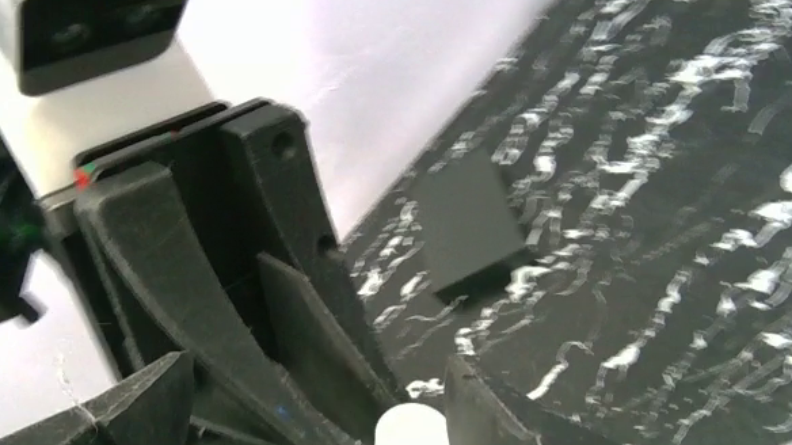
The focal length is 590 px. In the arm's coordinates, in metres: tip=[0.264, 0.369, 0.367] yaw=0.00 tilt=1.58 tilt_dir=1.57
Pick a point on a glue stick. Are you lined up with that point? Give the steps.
Glue stick: at (410, 444)
Going straight down, the gripper lands at: (387, 417)
Gap right in the image ≈ 0.014 m
Gap up in the image ≈ -0.018 m
Image right, in the arm's axes = (cos(yaw), sin(yaw)) = (cos(0.00), sin(0.00)) = (1.000, 0.000)
Image up, in the arm's axes = (-sin(yaw), cos(yaw)) = (0.000, 1.000)
Move = gap right × image right + gap up × image up = 0.014 × (1.000, 0.000) + (-0.018) × (0.000, 1.000) = (0.014, -0.018) m
Target = tip + move = (0.264, 0.369) + (0.014, -0.018) = (0.278, 0.351) m
Distance to move = √(0.014² + (-0.018)²) = 0.023 m
Lined up (within 0.02 m)? 0.023 ≥ 0.02, so no
